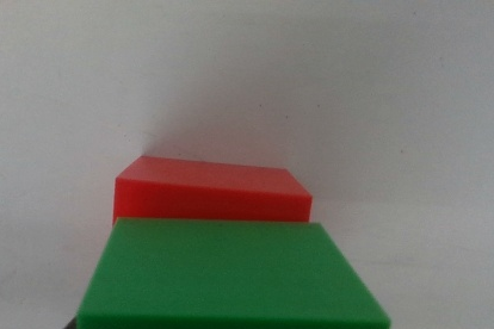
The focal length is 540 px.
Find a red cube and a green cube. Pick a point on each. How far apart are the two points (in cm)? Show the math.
Red cube: at (212, 193), depth: about 15.6 cm
Green cube: at (230, 322), depth: about 9.5 cm
Gap in the image plane: about 2.5 cm
Depth gap = 15.6 - 9.5 = 6.1 cm
Total distance = sqrt(gap in the image plane^2 + depth gap^2) = sqrt(2.5^2 + 6.1^2) = 6.6 cm
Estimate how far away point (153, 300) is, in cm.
9.9
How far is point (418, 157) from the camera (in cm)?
17.8
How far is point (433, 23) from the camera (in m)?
0.168
